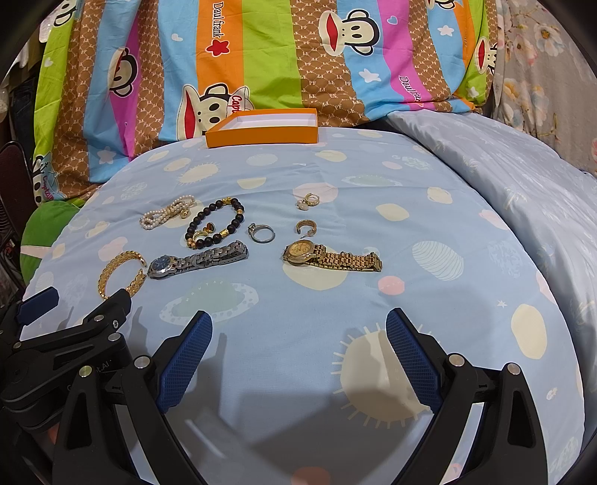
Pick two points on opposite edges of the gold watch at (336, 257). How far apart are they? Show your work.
Actual size ≈ 7.5 cm
Endpoints: (284, 249), (381, 264)
Apparent size = √((381 - 284)² + (264 - 249)²) = 98 px
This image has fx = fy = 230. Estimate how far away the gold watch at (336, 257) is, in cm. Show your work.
Depth = focal length × actual size / apparent size = 230 × 7.5 / 98 = 17.6 cm
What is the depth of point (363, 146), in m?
0.356
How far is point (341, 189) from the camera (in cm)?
24.9
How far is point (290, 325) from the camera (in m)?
0.138
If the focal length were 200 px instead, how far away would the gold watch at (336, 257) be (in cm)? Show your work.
Depth = focal length × actual size / apparent size = 200 × 7.5 / 98 = 15.3 cm
